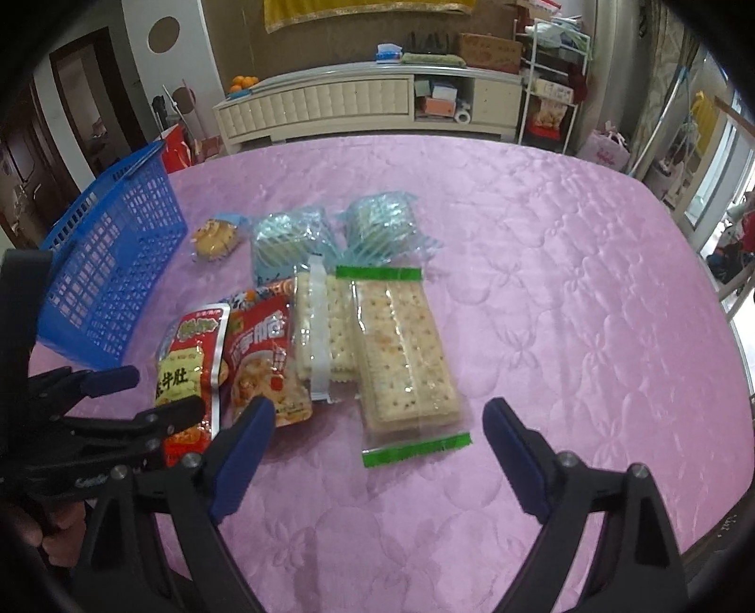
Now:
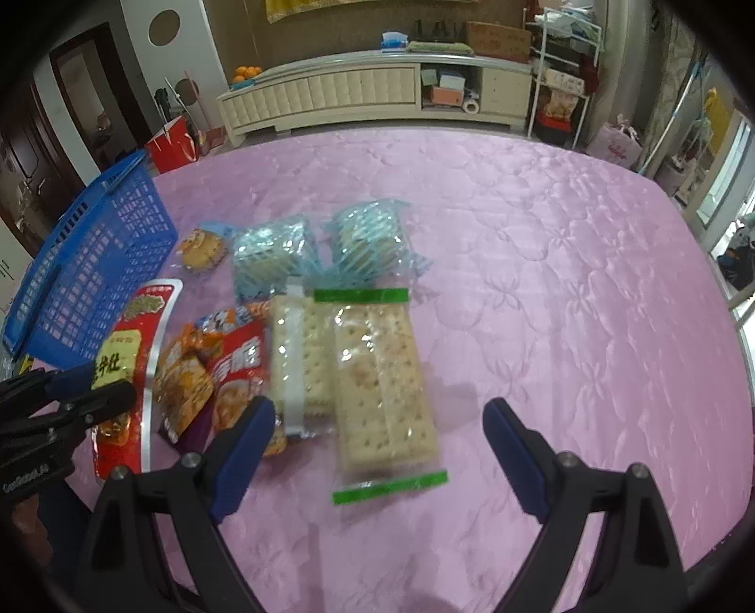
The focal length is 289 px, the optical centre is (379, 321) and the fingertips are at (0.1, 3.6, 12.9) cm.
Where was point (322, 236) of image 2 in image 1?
[336, 225]
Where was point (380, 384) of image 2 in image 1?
[404, 349]
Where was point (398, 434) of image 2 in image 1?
[423, 395]
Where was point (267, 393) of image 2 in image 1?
[292, 362]
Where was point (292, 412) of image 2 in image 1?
[319, 378]
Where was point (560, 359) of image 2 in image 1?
[563, 330]
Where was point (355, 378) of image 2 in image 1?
[380, 344]
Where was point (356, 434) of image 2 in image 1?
[385, 394]
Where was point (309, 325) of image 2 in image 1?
[331, 299]
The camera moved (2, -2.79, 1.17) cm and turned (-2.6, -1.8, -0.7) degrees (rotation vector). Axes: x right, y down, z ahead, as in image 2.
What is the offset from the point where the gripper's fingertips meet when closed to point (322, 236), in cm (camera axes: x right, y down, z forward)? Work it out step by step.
Match in image 1: (336, 225)
Lens distortion: small
Corrected for the turn = (336, 225) rotated by (2.6, 1.8, 0.7) degrees = (346, 210)
Shift in y = 210 − 236 = -26 px
Pixels from centre = 210 − 321 = -111 px
Depth = (focal length × move down − pixels from centre × move ahead) ÷ shift = (289 × (-2.79) − (-111) × 1.17) ÷ (-26) = (-806.31 − (-129.87)) ÷ (-26) = -676.44 ÷ (-26) = 26.0 cm
Right of the camera ≈ -5.4 cm
Down from the camera ≈ -7.9 cm
Offset = (right, down, depth) − fingertips = (-5.4, -7.9, 26.0) − (0.1, 3.6, 12.9) = (-5.5, -11.5, 13.1) cm
If I closed now, would that point be between the fingertips? no
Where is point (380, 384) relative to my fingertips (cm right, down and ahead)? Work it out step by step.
Match in image 1: (404, 349)
Lens distortion: small
Corrected for the turn = (404, 349) rotated by (2.6, 1.8, 0.7) degrees = (413, 336)
Shift in y = 336 − 384 = -48 px
Pixels from centre = 336 − 321 = 15 px
Depth = (focal length × move down − pixels from centre × move ahead) ÷ shift = (289 × (-2.79) − 15 × 1.17) ÷ (-48) = (-806.31 − 17.55) ÷ (-48) = -823.86 ÷ (-48) = 17.2 cm
Right of the camera = (x − centre x) × depth ÷ focal length = (380 − 379) × 17.2 ÷ 289 = 0.1 cm
Down from the camera = (y − centre y) × depth ÷ focal length = (384 − 321) × 17.2 ÷ 289 = 3.7 cm
Offset = (right, down, depth) − fingertips = (0.1, 3.7, 17.2) − (0.1, 3.6, 12.9) = (0.0, 0.1, 4.3) cm
If I closed now, would that point be between the fingertips? no
